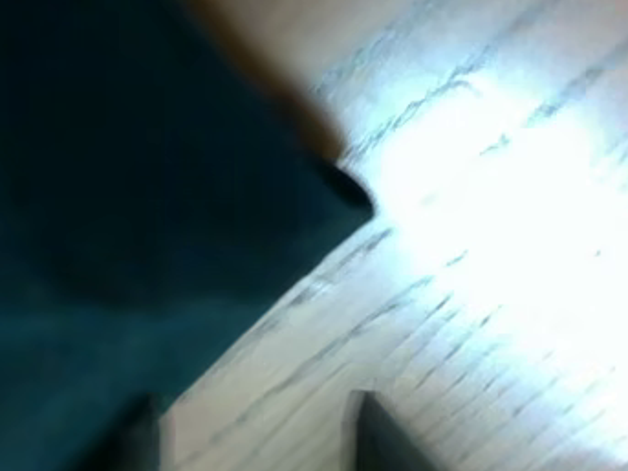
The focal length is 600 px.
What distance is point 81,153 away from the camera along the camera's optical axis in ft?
0.349

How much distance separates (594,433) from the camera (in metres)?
0.161

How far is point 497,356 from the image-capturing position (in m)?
0.143

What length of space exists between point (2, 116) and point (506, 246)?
100 mm

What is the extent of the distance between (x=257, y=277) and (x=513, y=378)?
0.068m

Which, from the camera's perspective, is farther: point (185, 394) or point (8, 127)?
point (185, 394)

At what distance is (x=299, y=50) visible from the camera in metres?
0.099

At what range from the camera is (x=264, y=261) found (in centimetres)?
12.3

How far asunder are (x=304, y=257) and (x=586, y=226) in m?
0.057

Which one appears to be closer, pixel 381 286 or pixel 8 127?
pixel 8 127

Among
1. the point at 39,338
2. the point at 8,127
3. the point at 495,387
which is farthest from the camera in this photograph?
the point at 495,387

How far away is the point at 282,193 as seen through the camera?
11.4cm

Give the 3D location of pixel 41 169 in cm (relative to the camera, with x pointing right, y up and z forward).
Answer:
(-5.1, 1.2, 10.7)

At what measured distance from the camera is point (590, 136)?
11.3cm

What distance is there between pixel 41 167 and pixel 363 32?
0.063 m

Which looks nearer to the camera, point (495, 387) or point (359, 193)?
point (359, 193)

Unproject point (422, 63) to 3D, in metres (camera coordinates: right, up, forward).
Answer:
(0.018, 0.029, 0.102)

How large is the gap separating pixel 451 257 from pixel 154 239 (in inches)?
2.39

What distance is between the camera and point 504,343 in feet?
0.461

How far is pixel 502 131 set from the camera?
0.110 metres

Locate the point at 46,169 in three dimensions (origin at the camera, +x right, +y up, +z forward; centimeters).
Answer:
(-5.0, 1.2, 10.7)

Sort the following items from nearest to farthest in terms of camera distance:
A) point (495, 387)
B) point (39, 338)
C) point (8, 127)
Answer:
1. point (8, 127)
2. point (39, 338)
3. point (495, 387)
